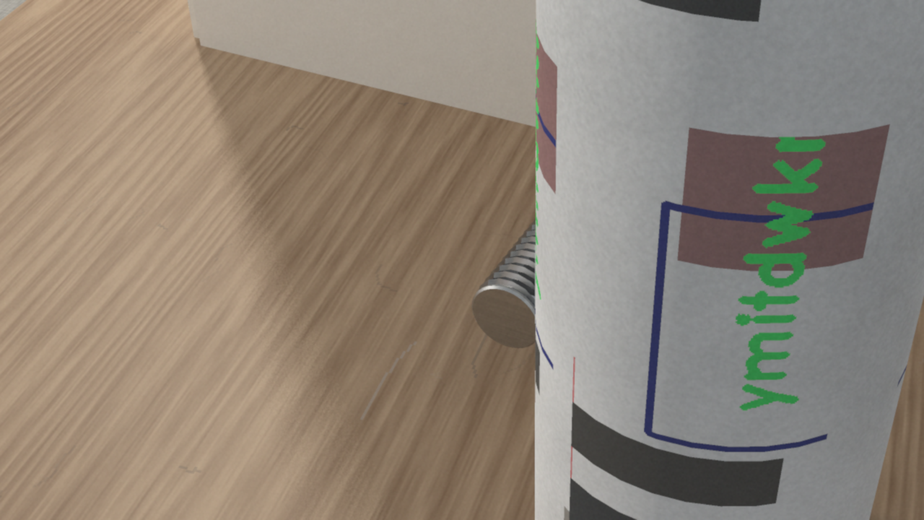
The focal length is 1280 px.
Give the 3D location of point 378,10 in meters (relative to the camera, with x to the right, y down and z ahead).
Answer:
(-0.023, -0.068, 0.349)

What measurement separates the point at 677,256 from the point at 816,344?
22 mm

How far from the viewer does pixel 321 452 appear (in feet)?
0.83

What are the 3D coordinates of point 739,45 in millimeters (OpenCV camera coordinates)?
(28, -22, 130)

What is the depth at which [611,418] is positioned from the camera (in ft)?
0.56

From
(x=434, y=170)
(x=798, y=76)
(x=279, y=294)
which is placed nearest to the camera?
(x=798, y=76)

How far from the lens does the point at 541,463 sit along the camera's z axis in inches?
7.73

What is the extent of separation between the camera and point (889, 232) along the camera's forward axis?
0.15 m

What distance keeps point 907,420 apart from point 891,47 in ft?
0.47

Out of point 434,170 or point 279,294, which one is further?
point 434,170

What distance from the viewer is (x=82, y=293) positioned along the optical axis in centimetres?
29.7

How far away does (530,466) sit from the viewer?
249 mm

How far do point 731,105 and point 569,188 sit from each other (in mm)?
27

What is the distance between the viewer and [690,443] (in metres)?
0.17

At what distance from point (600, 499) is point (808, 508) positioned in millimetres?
28

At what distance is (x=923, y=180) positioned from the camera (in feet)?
0.48

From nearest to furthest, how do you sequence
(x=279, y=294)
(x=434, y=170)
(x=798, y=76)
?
(x=798, y=76) < (x=279, y=294) < (x=434, y=170)

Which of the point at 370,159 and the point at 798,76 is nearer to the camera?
the point at 798,76

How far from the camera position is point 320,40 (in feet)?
1.20

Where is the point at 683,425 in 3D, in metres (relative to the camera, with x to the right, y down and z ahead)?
(0.028, 0.021, 0.164)

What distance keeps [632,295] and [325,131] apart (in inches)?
8.06

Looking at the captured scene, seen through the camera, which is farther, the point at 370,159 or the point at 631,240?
the point at 370,159

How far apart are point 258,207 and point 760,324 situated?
0.628 feet
